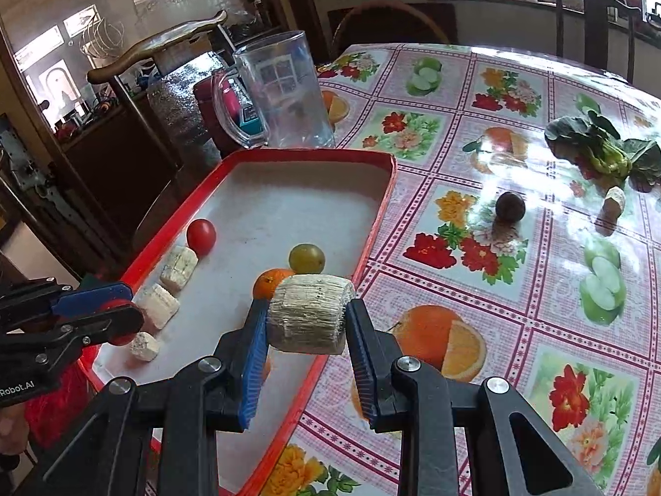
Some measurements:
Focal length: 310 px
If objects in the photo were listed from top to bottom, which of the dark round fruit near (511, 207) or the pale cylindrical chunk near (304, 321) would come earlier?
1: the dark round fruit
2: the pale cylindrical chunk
1
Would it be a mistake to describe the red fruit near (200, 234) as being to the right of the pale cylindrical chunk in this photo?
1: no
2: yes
2
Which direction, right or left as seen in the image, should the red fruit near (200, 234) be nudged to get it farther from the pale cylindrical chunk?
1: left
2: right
1
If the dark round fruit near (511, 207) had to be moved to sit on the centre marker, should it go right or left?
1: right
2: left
2
